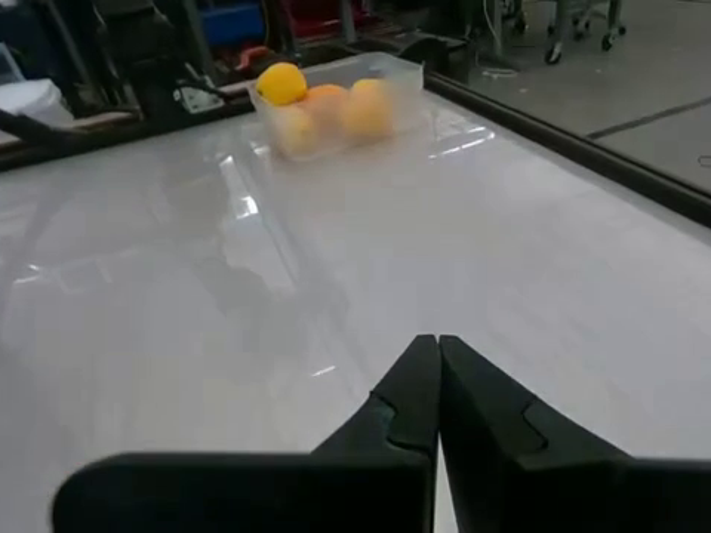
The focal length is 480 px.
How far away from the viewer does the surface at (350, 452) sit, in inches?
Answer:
2.3in.
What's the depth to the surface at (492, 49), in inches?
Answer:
138.5in.
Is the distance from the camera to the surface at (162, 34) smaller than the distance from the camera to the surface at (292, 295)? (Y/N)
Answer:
N.
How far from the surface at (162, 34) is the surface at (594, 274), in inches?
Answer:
23.8in.
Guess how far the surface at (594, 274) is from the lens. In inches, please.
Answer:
12.8in.
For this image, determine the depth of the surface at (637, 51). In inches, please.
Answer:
129.3in.
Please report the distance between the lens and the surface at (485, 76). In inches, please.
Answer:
129.3in.
